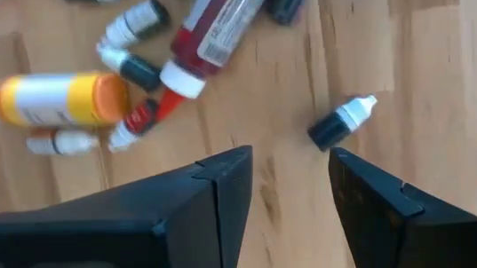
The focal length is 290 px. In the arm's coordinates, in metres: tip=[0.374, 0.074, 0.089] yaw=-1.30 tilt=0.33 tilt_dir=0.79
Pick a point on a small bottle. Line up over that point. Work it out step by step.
Small bottle: pixel (345, 120)
Where the gripper would land: (305, 126)
Gap right in the image ≈ 0.026 m
Gap up in the image ≈ 0.006 m
Image right, in the arm's axes = (cos(yaw), sin(yaw)) = (cos(-1.30), sin(-1.30)) = (0.267, -0.964)
Image up, in the arm's axes = (-sin(yaw), cos(yaw)) = (0.964, 0.267)
Move = gap right · image right + gap up · image up = 0.026 · (0.267, -0.964) + 0.006 · (0.964, 0.267) = (0.013, -0.023) m
Target = tip + move = (0.374, 0.074) + (0.013, -0.023) = (0.387, 0.051) m
Length of the move = √(0.013² + (-0.023)²) = 0.026 m
Lined up before the move (within 0.02 m)? 0.026 ≥ 0.02, so no
